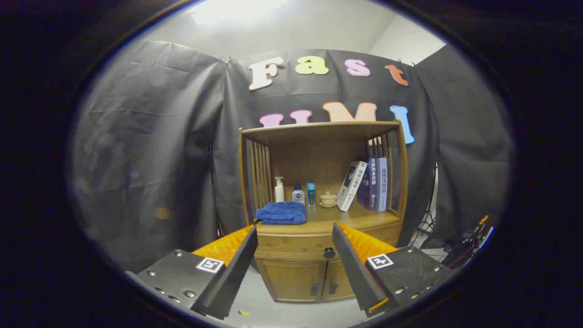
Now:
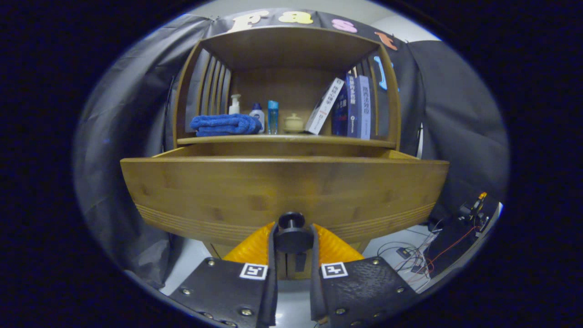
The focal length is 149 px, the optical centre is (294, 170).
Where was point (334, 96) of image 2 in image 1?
[359, 179]
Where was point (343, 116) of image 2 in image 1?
[366, 193]
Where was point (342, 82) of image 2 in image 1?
[365, 164]
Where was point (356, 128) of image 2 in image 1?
[375, 204]
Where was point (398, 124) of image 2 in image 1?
[403, 208]
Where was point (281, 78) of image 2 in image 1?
[313, 154]
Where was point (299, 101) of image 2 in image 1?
[329, 174]
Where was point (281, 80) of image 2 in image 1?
[313, 156]
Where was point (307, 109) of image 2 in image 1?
[336, 181]
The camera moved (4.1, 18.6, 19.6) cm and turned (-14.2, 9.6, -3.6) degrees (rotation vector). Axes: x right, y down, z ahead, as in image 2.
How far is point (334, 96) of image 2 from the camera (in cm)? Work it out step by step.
In image 1: (359, 179)
Lens distortion: too large to triangulate
Estimated depth ~ 42.4 cm
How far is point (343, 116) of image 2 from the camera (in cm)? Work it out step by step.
In image 1: (366, 193)
Lens distortion: too large to triangulate
Estimated depth ~ 46.3 cm
